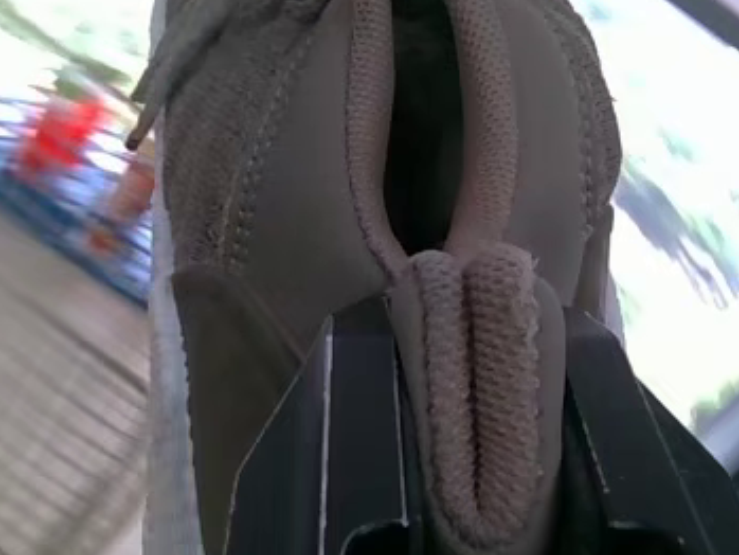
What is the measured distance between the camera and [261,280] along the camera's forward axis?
0.10 m

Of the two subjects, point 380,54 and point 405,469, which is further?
point 380,54

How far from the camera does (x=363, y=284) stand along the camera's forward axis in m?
0.09

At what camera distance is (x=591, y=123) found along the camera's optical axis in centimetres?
10.5

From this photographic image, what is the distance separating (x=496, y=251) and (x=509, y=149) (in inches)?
0.81

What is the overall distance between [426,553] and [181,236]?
0.06 metres

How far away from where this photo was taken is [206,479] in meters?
0.11

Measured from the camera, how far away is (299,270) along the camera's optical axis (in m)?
0.10

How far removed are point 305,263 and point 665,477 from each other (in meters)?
0.05

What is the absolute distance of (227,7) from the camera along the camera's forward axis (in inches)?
4.72

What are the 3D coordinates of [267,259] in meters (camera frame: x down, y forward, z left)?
(-0.002, 0.098, 0.012)

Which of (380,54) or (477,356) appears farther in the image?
(380,54)

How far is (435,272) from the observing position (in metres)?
0.08

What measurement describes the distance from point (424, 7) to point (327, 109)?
1.9cm

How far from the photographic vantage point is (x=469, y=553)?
0.06 meters

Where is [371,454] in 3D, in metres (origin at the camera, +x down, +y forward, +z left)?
(0.013, 0.062, 0.000)

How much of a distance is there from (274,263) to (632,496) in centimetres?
5.1

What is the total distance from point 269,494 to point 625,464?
2.7 cm

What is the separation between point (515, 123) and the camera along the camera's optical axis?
3.78 inches

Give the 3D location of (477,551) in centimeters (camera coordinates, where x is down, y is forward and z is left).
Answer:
(2.1, 6.2, -0.8)
